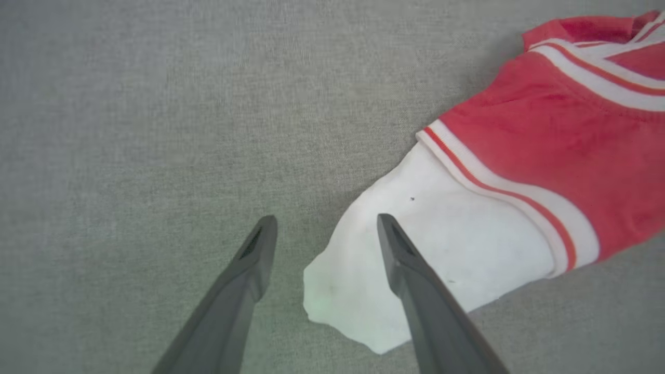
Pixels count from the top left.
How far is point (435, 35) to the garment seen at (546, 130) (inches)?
about 3.9in
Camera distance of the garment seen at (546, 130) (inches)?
about 5.1in
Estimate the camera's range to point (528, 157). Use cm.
about 13.0cm
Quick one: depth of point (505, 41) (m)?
about 0.181m
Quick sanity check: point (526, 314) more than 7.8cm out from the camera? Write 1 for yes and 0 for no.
1
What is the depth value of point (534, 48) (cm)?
about 14.1cm
